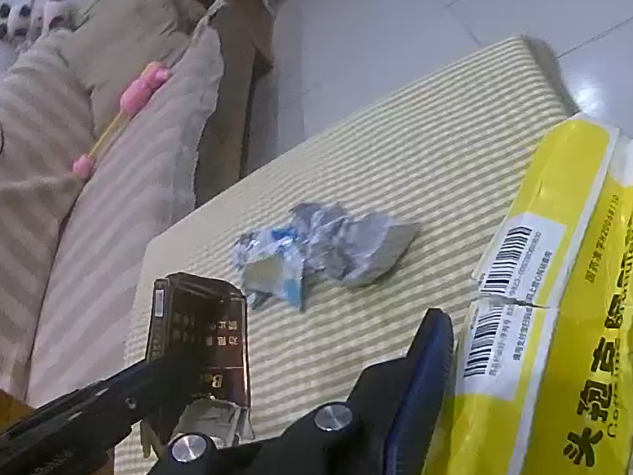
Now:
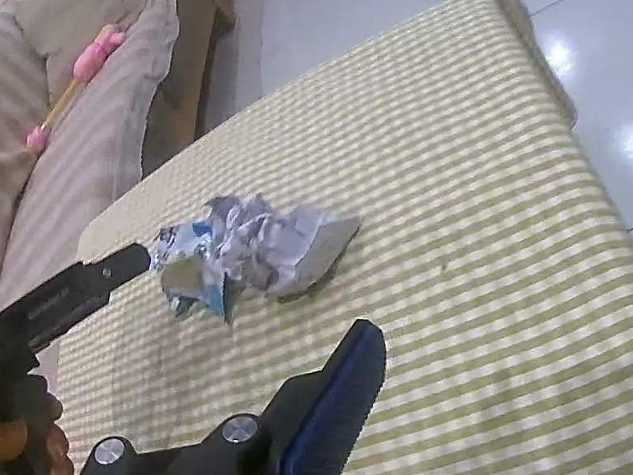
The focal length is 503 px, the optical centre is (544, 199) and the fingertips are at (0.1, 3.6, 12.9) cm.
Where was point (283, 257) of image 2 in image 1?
[359, 251]
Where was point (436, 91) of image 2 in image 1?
[480, 123]
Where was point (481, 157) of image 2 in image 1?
[521, 174]
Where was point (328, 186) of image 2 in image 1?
[391, 200]
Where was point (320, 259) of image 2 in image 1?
[389, 254]
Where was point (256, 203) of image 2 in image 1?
[336, 209]
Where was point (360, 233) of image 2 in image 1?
[420, 235]
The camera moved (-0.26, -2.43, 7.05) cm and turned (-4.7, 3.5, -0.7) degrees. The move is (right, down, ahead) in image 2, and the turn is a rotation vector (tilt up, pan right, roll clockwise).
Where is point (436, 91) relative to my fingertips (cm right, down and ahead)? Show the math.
In image 1: (480, 123)
Lens distortion: too large to triangulate
Estimated depth ≈ 33.9 cm
Right of the camera ≈ -7.6 cm
Down from the camera ≈ -7.5 cm
Offset = (right, down, depth) - fingertips = (-7.6, -7.5, 33.9) - (0.1, 3.6, 12.9) = (-7.7, -11.1, 21.0) cm
If I closed now, would that point be between the fingertips? no
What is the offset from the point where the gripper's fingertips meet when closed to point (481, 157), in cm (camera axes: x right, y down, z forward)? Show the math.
In image 1: (521, 174)
Lens distortion: small
Corrected for the turn = (521, 174) rotated by (4.7, -3.5, 0.7) degrees = (490, 132)
Disparity in y = 132 - 157 = -25 px
Pixels from centre = 132 - 199 = -67 px
Depth = (focal length · move down - pixels from centre · move ahead) / disparity = (503 · (-2.43) - (-67) · 7.05) / (-25) = (-1222.29 - (-472.35)) / (-25) = -749.94 / (-25) = 30.0 cm
Right of the camera = (x - centre x) · depth / focal length = (481 - 544) · 30.0 / 503 = -3.8 cm
Down from the camera = (y - centre y) · depth / focal length = (157 - 199) · 30.0 / 503 = -2.5 cm
Offset = (right, down, depth) - fingertips = (-3.8, -2.5, 30.0) - (0.1, 3.6, 12.9) = (-3.9, -6.1, 17.1) cm
If I closed now, would that point be between the fingertips? no
